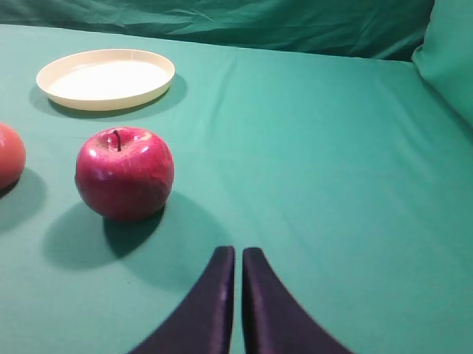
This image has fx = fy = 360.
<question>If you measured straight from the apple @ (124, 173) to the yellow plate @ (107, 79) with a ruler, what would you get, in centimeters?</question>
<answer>Approx. 32 cm</answer>
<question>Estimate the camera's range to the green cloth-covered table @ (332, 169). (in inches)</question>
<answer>Approx. 15 in</answer>
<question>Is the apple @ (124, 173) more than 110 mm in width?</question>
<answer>No</answer>
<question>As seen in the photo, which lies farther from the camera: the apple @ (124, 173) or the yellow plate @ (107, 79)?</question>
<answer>The yellow plate</answer>
